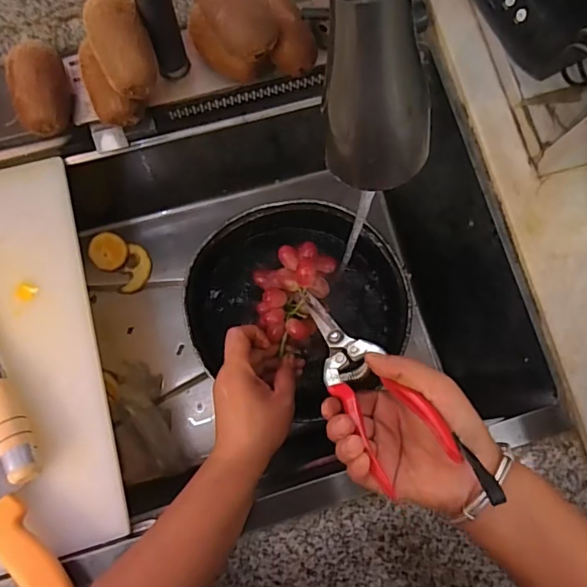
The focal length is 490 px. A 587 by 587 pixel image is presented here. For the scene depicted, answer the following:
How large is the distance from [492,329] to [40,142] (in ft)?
1.582

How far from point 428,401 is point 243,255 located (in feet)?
1.059

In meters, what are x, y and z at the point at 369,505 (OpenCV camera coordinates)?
(0.063, 0.175, 0.402)

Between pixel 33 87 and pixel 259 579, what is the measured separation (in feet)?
1.456

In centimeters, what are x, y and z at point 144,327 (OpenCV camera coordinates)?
(-19.7, 4.6, 64.6)

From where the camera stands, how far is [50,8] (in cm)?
44.9

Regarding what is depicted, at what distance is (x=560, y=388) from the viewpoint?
16.63 inches

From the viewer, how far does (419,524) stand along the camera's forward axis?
40.2 cm

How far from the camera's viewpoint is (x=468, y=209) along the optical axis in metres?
0.484

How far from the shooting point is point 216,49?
0.422 metres

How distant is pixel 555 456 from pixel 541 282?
0.149 metres

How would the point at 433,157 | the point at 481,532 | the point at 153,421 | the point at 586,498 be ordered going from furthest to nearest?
the point at 153,421
the point at 433,157
the point at 586,498
the point at 481,532

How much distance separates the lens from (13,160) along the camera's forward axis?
18.28 inches

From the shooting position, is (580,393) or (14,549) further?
(580,393)

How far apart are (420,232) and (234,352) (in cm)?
31.7

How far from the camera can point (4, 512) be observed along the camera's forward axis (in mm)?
376

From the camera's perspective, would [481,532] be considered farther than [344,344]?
No

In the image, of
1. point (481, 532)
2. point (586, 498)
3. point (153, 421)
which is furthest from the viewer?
point (153, 421)

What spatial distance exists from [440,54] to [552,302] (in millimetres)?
257

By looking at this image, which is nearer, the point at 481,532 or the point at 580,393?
the point at 481,532

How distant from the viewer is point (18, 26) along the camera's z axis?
45.7cm

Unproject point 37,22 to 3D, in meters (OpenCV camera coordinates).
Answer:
(-0.240, -0.255, 0.458)

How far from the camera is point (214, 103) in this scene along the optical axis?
1.546 ft
